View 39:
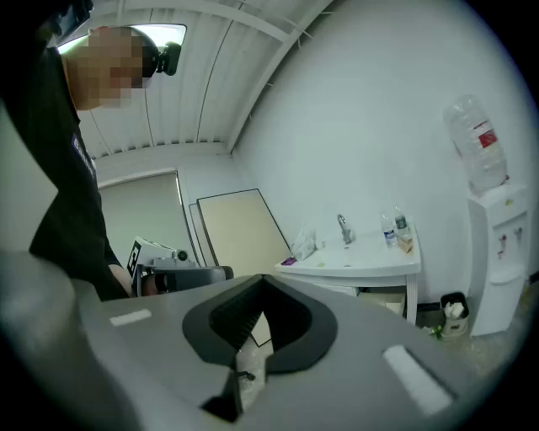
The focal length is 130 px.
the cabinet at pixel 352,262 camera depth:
809 mm
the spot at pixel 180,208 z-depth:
1640 mm
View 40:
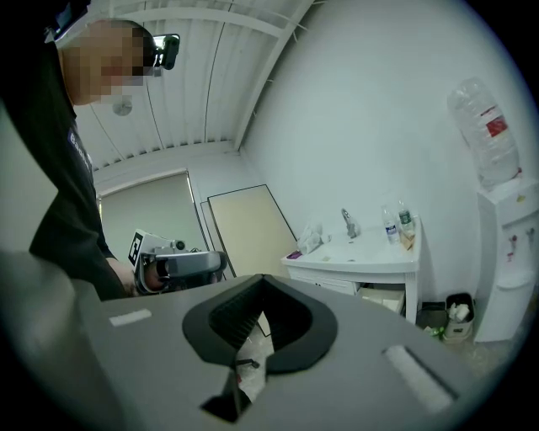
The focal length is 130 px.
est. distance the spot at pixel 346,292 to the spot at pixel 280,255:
928 mm
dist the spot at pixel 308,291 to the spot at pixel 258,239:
1466 mm
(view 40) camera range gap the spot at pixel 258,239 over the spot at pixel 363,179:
713 mm
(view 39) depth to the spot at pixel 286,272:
1009 mm
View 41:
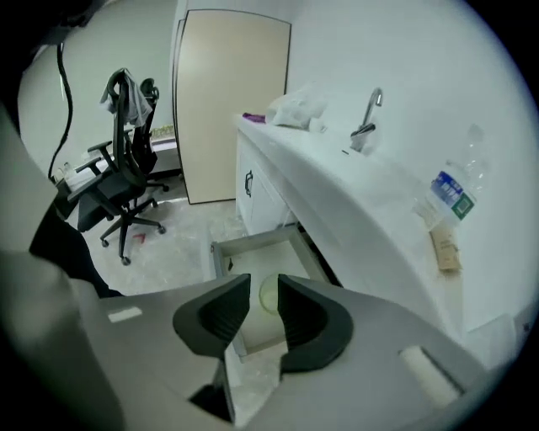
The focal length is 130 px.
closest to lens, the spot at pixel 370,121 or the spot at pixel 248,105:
The spot at pixel 370,121
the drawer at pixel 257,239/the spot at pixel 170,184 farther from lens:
The spot at pixel 170,184
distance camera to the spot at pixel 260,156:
420 mm
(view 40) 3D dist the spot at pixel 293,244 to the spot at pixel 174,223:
1719 mm
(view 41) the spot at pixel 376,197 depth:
341 mm
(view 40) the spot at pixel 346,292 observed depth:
635 mm
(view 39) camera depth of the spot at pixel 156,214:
1461 mm
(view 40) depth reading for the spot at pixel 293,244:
1624 mm
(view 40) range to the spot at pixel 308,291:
75 mm
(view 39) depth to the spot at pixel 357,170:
821 mm
